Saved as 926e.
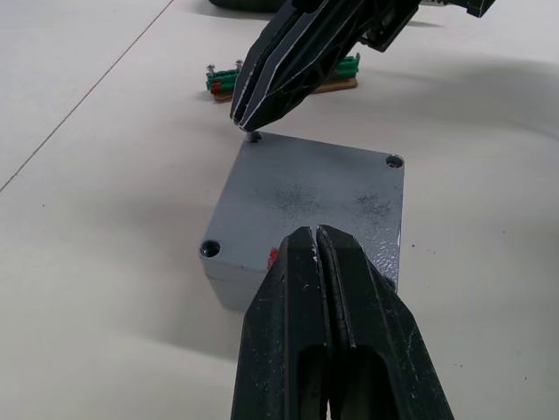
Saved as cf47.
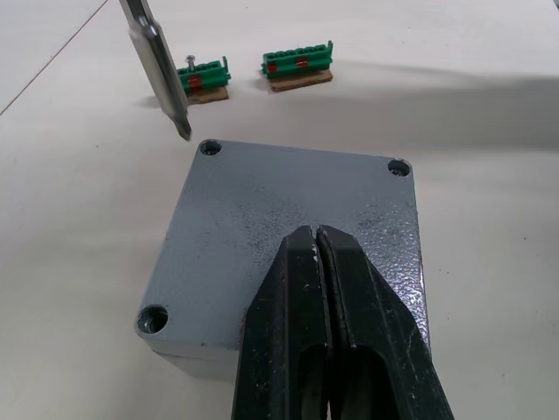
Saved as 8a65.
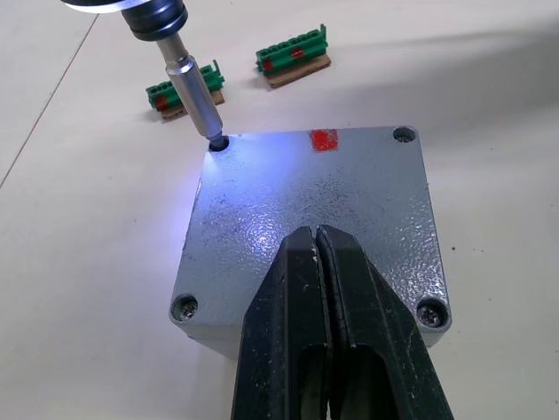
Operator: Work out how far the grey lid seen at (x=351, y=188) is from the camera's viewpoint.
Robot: Approximately 4.5in.
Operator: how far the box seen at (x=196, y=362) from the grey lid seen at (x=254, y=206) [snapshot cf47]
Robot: Roughly 1.9in in a straight line.
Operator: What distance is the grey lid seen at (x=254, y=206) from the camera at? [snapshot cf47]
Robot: Close to 4.4in.
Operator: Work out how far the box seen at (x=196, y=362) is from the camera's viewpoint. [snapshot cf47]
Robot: It's 3.9in away.
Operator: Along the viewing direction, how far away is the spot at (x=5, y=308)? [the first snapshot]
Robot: Maybe 6.3in.
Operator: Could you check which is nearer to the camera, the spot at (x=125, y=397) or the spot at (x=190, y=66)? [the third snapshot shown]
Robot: It looks like the spot at (x=190, y=66) is nearer.
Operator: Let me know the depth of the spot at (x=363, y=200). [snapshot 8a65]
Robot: The camera is 4.4in from the spot at (x=363, y=200).
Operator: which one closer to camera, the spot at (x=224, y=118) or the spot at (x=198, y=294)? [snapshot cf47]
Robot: The nearer one is the spot at (x=198, y=294).
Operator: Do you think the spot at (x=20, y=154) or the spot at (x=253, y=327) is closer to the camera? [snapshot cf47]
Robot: Should be the spot at (x=253, y=327).
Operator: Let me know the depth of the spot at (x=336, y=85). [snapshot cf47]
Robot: Approximately 8.8in.
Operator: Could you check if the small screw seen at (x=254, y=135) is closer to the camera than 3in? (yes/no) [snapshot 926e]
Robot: No
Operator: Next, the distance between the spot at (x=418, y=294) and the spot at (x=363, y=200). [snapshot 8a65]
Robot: Estimated: 1.3in.
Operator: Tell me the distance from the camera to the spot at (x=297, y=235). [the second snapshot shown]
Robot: Roughly 3.6in from the viewpoint.
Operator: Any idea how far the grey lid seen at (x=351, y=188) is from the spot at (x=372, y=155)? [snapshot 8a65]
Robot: Looks like 0.7in.
